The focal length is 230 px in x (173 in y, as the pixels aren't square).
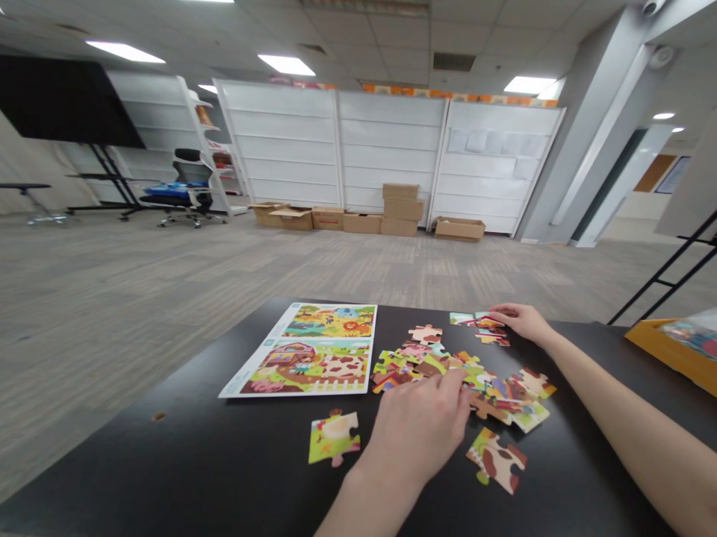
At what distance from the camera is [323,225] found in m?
3.073

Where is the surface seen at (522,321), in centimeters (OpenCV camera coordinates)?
(29.6, 12.8, 36.3)

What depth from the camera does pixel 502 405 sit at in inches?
10.08

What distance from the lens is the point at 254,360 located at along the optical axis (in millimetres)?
394

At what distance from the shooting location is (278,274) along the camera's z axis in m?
1.920

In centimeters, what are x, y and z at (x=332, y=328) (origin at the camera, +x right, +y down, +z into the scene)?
(-4.5, 14.8, 45.7)

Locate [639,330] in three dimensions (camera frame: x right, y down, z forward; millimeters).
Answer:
(543, 160, 333)

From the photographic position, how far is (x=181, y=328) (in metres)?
1.392

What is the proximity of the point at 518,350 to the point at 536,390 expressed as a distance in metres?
0.100

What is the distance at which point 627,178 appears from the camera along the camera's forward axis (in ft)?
6.379

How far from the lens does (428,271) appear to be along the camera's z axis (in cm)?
186.3

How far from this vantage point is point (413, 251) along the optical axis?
2.312 meters

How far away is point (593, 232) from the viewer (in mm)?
2372
